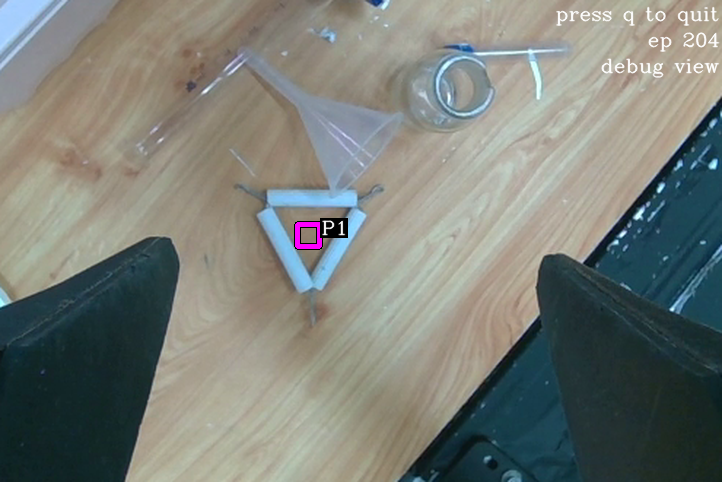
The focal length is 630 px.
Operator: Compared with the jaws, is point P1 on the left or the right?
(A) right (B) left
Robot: B
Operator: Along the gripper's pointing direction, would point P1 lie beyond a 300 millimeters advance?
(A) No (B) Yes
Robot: A
